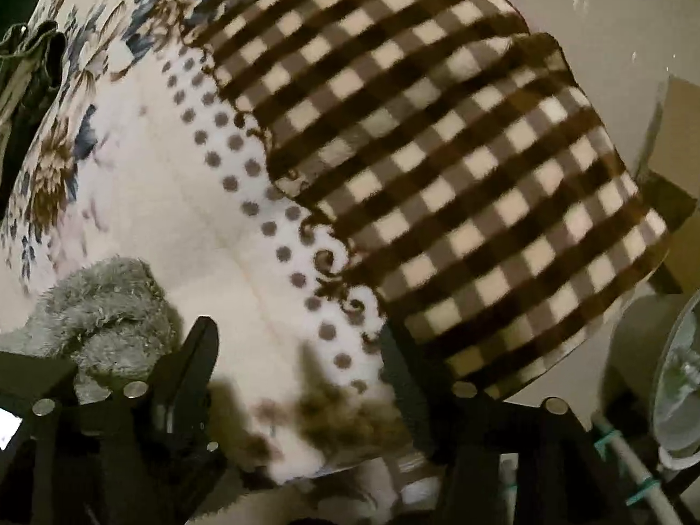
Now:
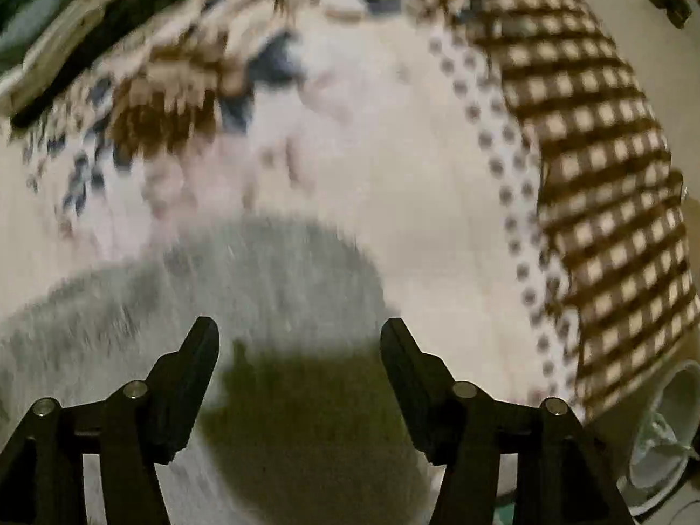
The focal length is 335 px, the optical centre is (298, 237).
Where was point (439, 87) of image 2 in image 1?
[164, 105]
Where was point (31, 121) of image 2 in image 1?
[1, 214]
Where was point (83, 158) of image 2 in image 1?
[24, 237]
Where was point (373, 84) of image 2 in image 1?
[128, 128]
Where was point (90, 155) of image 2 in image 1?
[27, 233]
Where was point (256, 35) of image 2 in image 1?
[78, 115]
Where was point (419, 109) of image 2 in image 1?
[153, 134]
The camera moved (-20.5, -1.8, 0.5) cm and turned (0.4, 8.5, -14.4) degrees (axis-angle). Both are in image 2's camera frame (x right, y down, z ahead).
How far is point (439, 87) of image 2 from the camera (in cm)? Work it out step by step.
Same point in image 1: (164, 105)
Lens distortion: too large to triangulate
Depth by eye ≈ 20.6 cm
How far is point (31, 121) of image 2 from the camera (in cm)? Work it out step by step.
Same point in image 1: (1, 214)
Lens distortion: too large to triangulate
Depth by eye ≈ 35.6 cm
